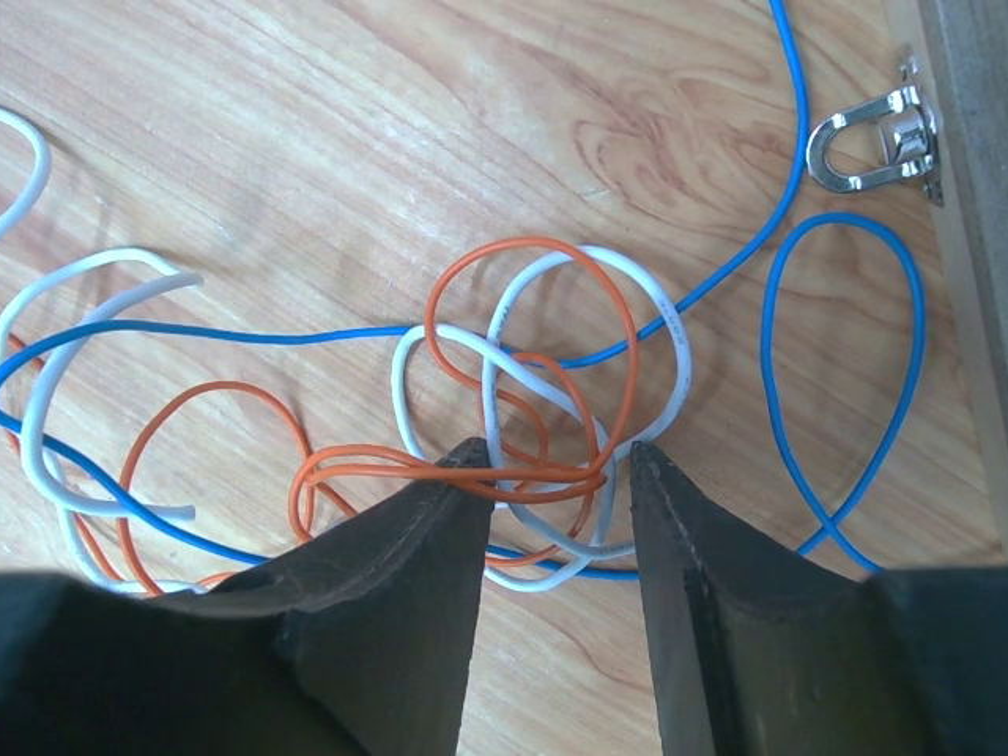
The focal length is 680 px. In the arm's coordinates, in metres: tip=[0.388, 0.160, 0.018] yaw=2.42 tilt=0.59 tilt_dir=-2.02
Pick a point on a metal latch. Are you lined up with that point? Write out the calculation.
Metal latch: at (901, 117)
Spot straight below the gripper: (567, 450)
Offset right in the image ≈ 0.060 m
Offset up in the image ≈ 0.067 m
Image right, in the arm's axes = (cos(yaw), sin(yaw)) = (cos(2.42), sin(2.42)) = (-0.751, 0.661)
Image up, in the arm's axes = (-sin(yaw), cos(yaw)) = (-0.661, -0.751)
Move = offset right × image right + offset up × image up = 0.060 × (-0.751, 0.661) + 0.067 × (-0.661, -0.751) = (-0.089, -0.011) m
Goal = tip + move = (0.388, 0.160) + (-0.089, -0.011) = (0.299, 0.149) m
Distance to move = √((-0.089)² + (-0.011)²) = 0.090 m
Lined up (within 0.02 m)? 0.090 ≥ 0.02, so no
